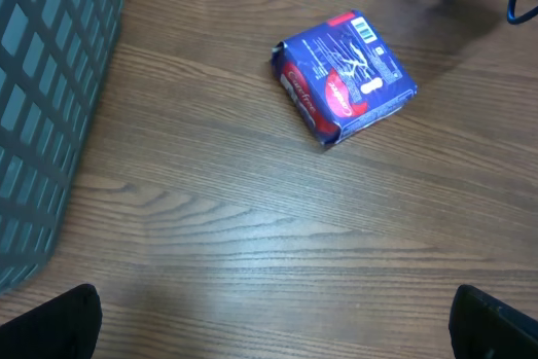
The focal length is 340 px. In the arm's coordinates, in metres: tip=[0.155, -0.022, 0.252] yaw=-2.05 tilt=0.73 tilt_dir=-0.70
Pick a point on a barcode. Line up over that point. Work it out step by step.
Barcode: at (358, 22)
Going straight down, the gripper lands at: (219, 279)
Error right in the image: about 0.141 m
Error up in the image: about 0.290 m
Image right, in the arm's axes = (cos(yaw), sin(yaw)) = (cos(-2.05), sin(-2.05)) = (-0.461, -0.887)
Image up, in the arm's axes = (-sin(yaw), cos(yaw)) = (0.887, -0.461)
Move = error right * image right + error up * image up = 0.141 * (-0.461, -0.887) + 0.290 * (0.887, -0.461) = (0.192, -0.259) m
Target = tip + move = (0.155, -0.022) + (0.192, -0.259) = (0.347, -0.281) m
Length of the move = sqrt(0.192^2 + (-0.259)^2) = 0.322 m
Already lined up (within 0.02 m)? 0.322 >= 0.02, so no
